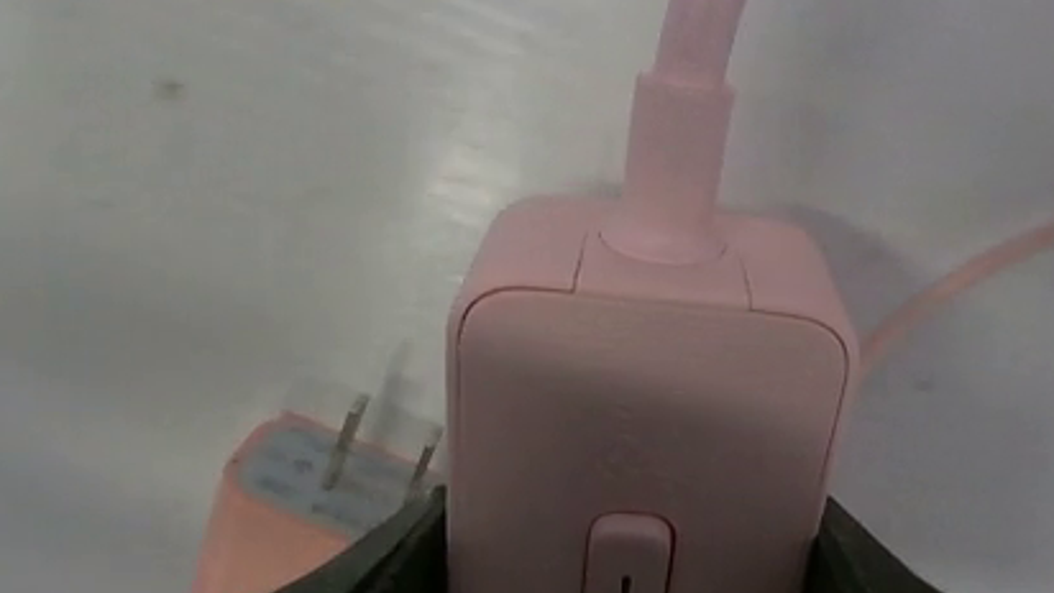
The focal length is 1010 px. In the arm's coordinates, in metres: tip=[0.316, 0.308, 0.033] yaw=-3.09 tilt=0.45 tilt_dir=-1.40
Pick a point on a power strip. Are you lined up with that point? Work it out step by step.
Power strip: at (645, 410)
Spot straight below the gripper: (625, 510)
Error right in the picture ≈ 0.007 m
Error up in the picture ≈ 0.031 m
Picture right, in the arm's axes = (cos(yaw), sin(yaw)) = (cos(-3.09), sin(-3.09)) = (-0.999, -0.052)
Picture up, in the arm's axes = (-sin(yaw), cos(yaw)) = (0.052, -0.999)
Move = error right × picture right + error up × picture up = 0.007 × (-0.999, -0.052) + 0.031 × (0.052, -0.999) = (-0.005, -0.031) m
Goal = tip + move = (0.316, 0.308) + (-0.005, -0.031) = (0.311, 0.277) m
Length of the move = √((-0.005)² + (-0.031)²) = 0.031 m
Lined up (within 0.02 m)? 0.031 ≥ 0.02, so no
